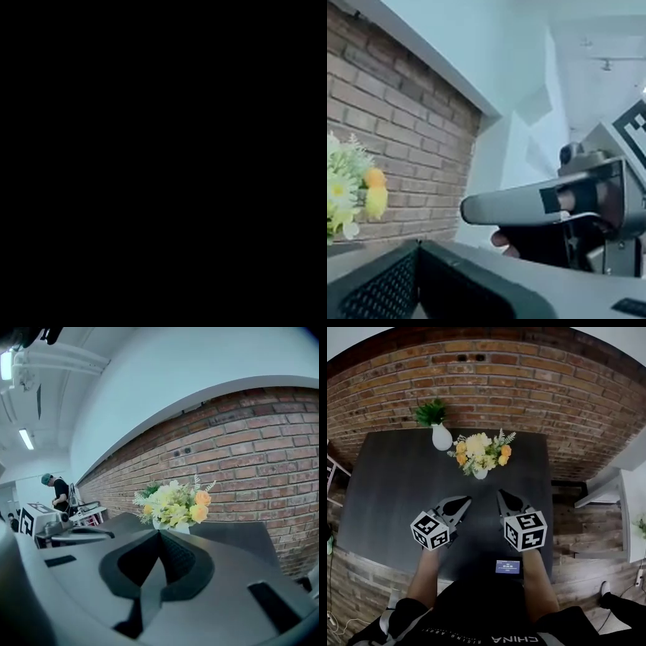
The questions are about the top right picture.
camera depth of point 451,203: 1.149 m
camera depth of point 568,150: 0.233 m
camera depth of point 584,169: 0.195 m
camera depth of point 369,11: 0.445 m
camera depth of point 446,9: 0.661 m
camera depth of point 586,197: 0.177 m
